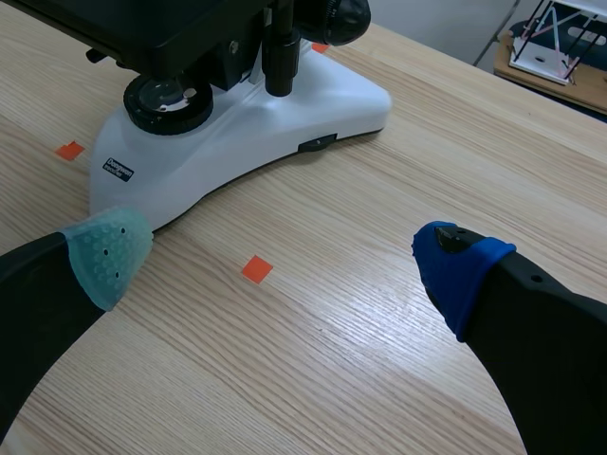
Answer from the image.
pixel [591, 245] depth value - 353 mm
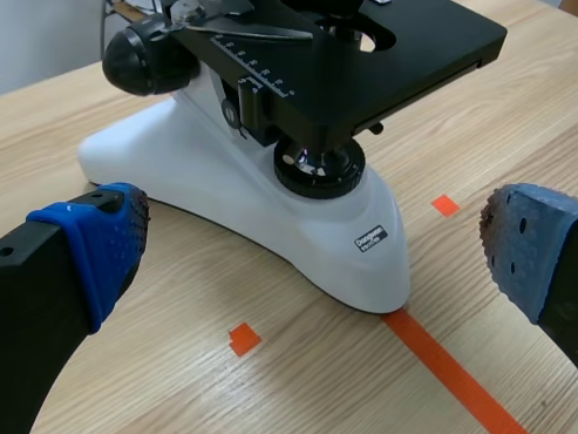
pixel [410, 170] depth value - 440 mm
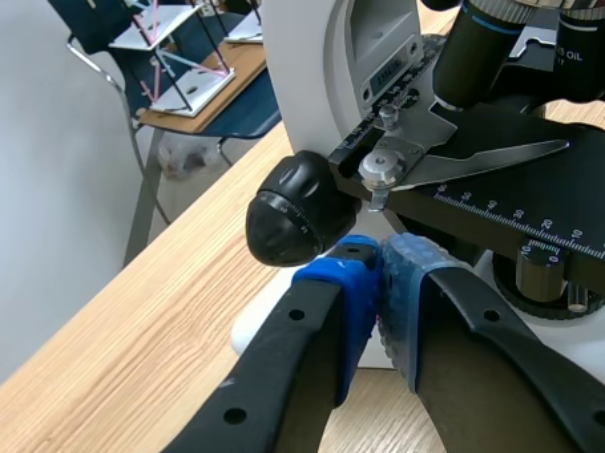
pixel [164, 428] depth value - 370 mm
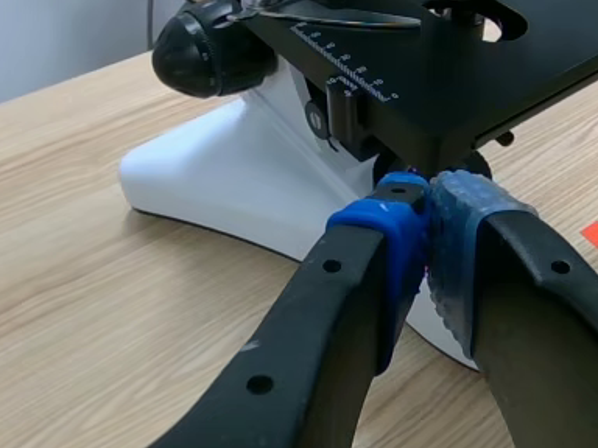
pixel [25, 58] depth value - 1334 mm
